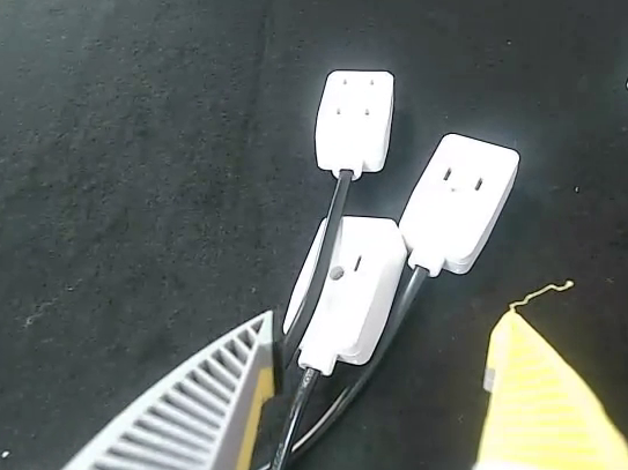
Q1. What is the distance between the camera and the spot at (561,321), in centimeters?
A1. About 17.9 centimeters

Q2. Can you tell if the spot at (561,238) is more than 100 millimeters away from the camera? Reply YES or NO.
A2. YES

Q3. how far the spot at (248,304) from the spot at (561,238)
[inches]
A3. About 4.6 inches

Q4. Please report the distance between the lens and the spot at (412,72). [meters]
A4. About 0.247 meters

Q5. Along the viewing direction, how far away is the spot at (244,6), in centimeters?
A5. About 28.8 centimeters

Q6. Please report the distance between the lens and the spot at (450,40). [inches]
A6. About 10.0 inches

